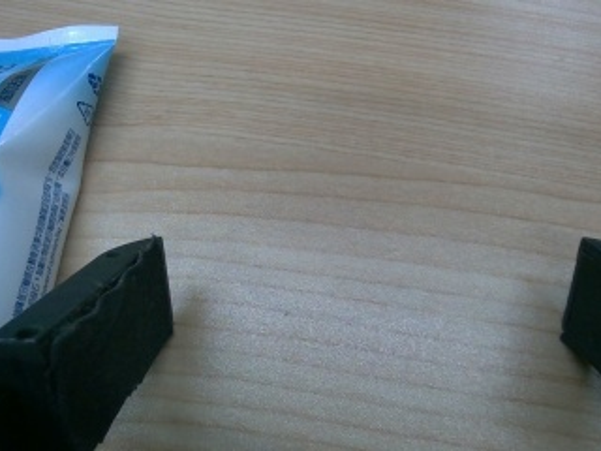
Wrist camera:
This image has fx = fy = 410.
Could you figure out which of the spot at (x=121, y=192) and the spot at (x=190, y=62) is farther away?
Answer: The spot at (x=190, y=62).
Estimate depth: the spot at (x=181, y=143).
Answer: Somewhere near 12.5 cm.
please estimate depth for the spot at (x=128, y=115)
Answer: The spot at (x=128, y=115) sits about 13.1 cm away.
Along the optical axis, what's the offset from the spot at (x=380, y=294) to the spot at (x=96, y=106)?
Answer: It's 3.5 cm deeper.
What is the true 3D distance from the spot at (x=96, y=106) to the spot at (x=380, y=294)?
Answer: ~10.6 cm
